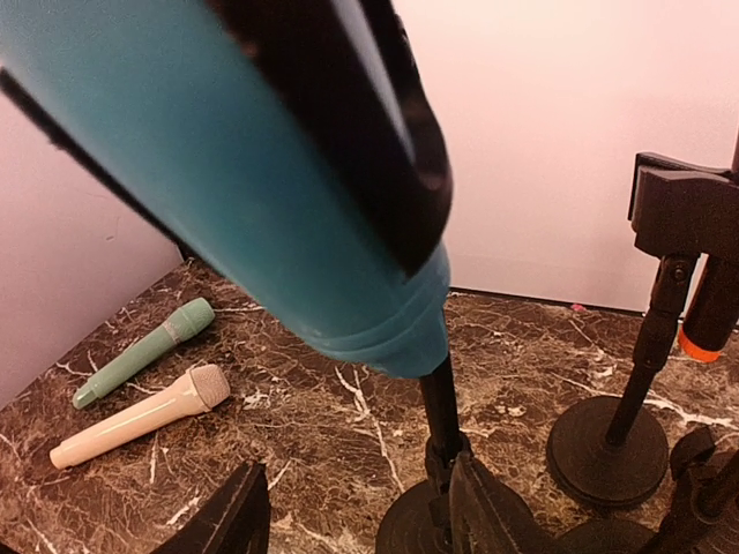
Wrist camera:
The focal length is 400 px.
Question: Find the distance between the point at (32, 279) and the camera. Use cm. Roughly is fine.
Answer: ~51 centimeters

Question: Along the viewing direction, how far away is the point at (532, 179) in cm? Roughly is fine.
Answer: ~41 centimeters

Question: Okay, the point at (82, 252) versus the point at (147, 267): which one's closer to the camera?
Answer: the point at (82, 252)

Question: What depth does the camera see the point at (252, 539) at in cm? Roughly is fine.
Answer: ~8 centimeters

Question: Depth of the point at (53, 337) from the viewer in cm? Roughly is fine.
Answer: ~55 centimeters

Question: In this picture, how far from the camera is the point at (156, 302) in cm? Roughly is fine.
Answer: ~62 centimeters

